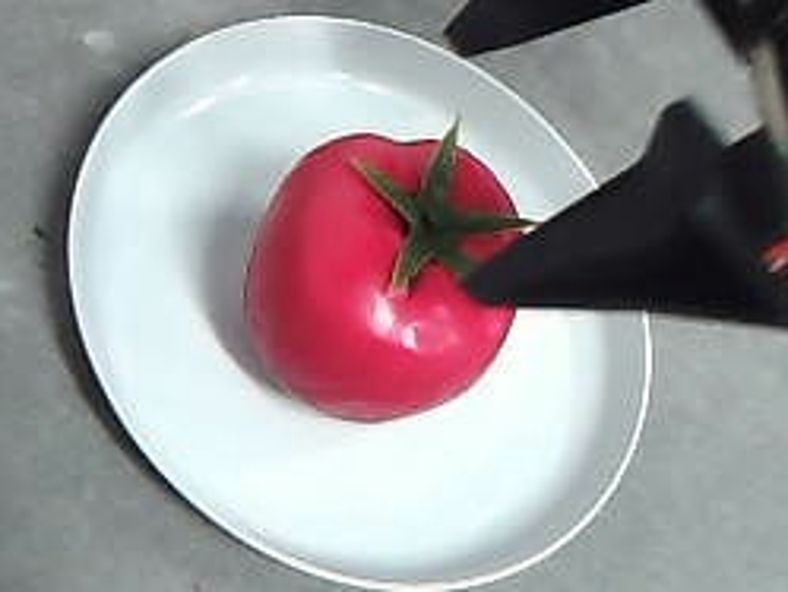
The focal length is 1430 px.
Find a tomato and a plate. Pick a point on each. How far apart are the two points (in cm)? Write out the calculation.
Tomato: at (371, 280), depth: about 38.0 cm
Plate: at (223, 428), depth: about 41.3 cm
Offset across the image: about 5.9 cm
Depth offset = 41.3 - 38.0 = 3.3 cm
Total distance = sqrt(offset across the image^2 + depth offset^2) = sqrt(5.9^2 + 3.3^2) = 6.8 cm
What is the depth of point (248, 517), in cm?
40.7
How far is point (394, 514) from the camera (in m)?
0.43
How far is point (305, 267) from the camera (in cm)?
38.1
